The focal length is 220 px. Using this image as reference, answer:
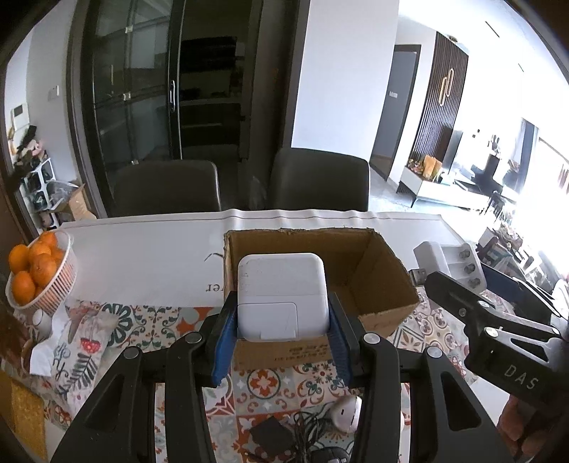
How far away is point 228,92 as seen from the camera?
253.4 cm

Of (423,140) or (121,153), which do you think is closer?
(121,153)

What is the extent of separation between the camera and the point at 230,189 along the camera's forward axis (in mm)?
2084

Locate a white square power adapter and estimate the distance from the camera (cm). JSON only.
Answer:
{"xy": [280, 295], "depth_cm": 9.8}

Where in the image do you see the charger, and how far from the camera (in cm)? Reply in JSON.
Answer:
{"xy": [452, 261], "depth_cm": 12.9}

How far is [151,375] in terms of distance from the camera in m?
0.057

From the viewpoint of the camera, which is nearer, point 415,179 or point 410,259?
point 410,259

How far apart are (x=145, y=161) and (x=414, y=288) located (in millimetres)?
1654

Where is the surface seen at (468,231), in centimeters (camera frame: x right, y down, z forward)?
(238.7, -14.0, 204.3)

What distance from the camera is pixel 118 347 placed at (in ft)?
0.873

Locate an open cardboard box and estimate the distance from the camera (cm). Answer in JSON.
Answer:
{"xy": [373, 285], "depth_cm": 33.7}

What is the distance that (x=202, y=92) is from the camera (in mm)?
2454

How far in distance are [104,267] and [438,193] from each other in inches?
120.11

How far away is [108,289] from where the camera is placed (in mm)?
346

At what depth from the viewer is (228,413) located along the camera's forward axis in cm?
23.2

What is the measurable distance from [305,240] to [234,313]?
224mm

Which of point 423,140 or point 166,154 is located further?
point 423,140

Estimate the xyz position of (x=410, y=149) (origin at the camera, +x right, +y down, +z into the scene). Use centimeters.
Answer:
(159.7, -115.7, 220.1)

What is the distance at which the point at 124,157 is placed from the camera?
1.191m

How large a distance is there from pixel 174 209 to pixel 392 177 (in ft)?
9.461
